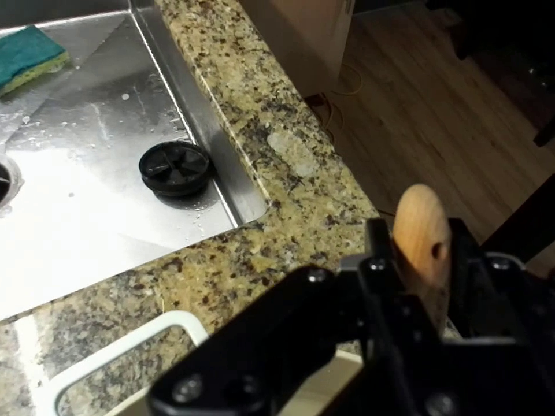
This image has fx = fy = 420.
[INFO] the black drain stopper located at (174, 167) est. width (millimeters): 85
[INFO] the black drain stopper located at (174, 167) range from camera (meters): 0.54
